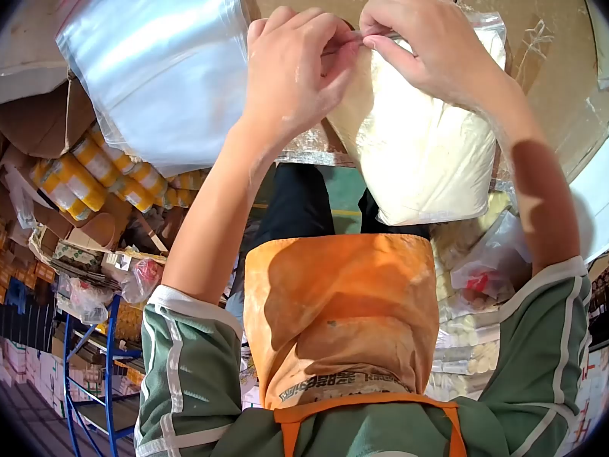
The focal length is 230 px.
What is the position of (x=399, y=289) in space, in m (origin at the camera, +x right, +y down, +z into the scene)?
(0.170, 0.111, 0.390)

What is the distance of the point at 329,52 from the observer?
0.565 ft

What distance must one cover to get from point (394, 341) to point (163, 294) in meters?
0.358

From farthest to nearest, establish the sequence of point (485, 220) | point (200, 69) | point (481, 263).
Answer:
point (485, 220) > point (481, 263) > point (200, 69)

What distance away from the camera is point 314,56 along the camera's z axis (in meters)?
0.135

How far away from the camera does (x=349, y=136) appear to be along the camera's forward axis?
0.786 feet

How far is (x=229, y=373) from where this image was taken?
0.215m

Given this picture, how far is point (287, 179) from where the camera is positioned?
1.590 ft

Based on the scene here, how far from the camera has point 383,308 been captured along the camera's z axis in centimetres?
37.7

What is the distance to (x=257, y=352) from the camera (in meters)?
0.400

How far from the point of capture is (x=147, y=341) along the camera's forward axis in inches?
8.27

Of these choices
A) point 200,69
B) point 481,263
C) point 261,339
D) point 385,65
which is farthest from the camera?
point 481,263

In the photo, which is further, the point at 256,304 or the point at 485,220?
the point at 485,220

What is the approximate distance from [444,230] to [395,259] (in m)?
0.977

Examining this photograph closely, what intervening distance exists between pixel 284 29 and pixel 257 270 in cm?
39.2

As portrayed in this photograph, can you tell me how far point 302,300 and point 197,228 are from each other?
0.232m

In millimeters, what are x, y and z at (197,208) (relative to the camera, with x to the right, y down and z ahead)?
(-106, -19, 213)

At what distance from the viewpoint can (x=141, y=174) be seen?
2.360ft

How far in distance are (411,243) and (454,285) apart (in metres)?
0.676

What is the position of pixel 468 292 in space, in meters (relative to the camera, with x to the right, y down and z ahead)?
(0.761, 0.308, 0.864)

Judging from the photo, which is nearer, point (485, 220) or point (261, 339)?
point (261, 339)

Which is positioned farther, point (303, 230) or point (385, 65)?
point (303, 230)

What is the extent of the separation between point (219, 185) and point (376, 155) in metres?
0.166
